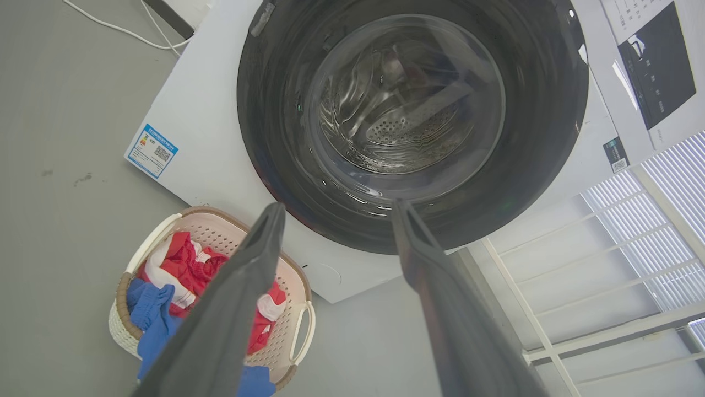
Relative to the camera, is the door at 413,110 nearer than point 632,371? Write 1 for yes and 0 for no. 1
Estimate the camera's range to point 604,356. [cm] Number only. 141.5
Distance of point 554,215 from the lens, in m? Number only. 1.579
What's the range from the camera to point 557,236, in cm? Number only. 159.8
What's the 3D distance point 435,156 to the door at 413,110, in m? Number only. 0.094
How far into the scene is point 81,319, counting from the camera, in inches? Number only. 15.4
